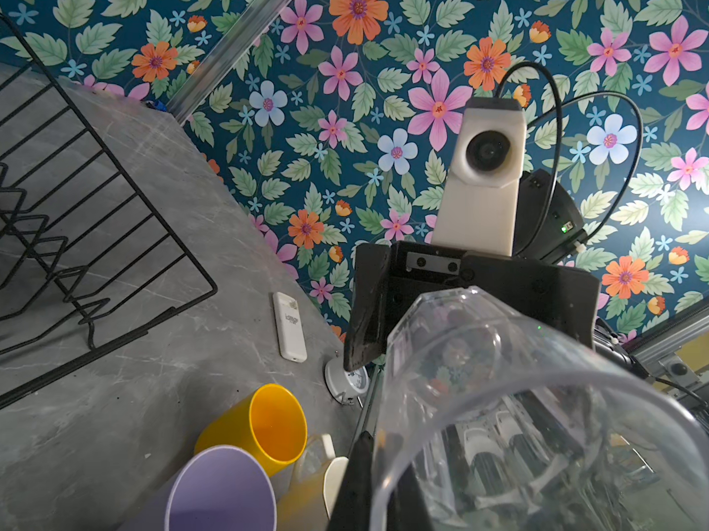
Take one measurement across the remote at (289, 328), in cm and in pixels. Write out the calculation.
Real span ≈ 13.3 cm
Edge pixels: (284, 293), (294, 361)
Apparent span = √((294 − 284)² + (361 − 293)²) = 69 px
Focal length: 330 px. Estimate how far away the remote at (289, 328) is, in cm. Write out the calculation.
Depth = focal length × real span / apparent span = 330 × 13.3 / 69 = 63.6 cm
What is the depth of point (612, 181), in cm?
66.7
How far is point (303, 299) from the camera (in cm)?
72.9
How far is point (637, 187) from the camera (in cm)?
66.2
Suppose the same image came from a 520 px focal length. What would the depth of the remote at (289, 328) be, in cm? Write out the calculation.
Depth = focal length × real span / apparent span = 520 × 13.3 / 69 = 100.2 cm
